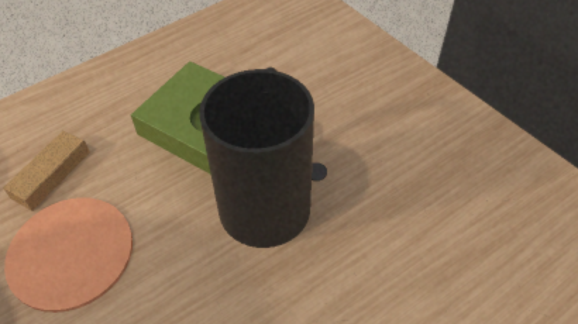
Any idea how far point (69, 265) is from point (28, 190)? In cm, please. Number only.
7.5

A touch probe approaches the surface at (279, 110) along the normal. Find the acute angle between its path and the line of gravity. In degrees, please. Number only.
90

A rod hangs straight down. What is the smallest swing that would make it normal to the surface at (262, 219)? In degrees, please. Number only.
90

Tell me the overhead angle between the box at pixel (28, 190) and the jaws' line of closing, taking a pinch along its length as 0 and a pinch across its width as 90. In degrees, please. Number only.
59

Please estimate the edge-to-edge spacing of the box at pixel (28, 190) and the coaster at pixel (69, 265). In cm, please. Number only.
0.7

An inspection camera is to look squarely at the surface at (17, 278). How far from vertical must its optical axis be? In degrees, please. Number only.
0

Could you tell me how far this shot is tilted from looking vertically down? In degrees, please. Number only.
38

